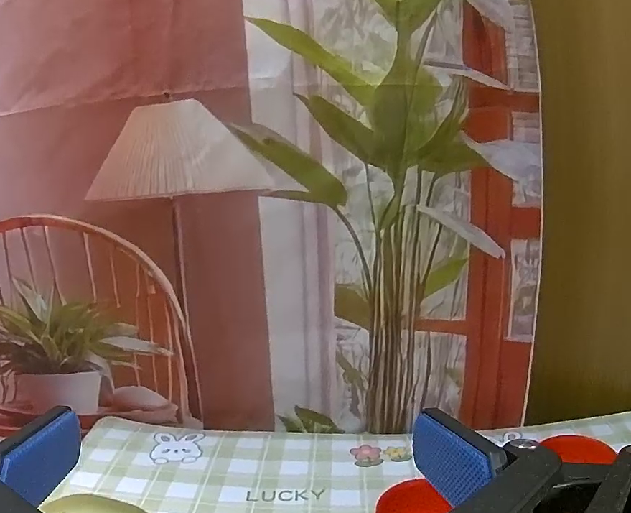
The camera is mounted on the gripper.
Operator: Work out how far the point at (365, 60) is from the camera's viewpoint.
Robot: It's 0.649 metres away.
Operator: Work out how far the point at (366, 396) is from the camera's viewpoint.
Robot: It's 0.786 metres away.
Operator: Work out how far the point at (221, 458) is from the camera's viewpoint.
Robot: It's 0.681 metres away.
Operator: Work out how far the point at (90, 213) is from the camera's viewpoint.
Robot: It's 0.666 metres away.
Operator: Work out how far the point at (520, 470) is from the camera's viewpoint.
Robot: It's 0.087 metres away.
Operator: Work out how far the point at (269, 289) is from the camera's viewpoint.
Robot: It's 0.729 metres away.
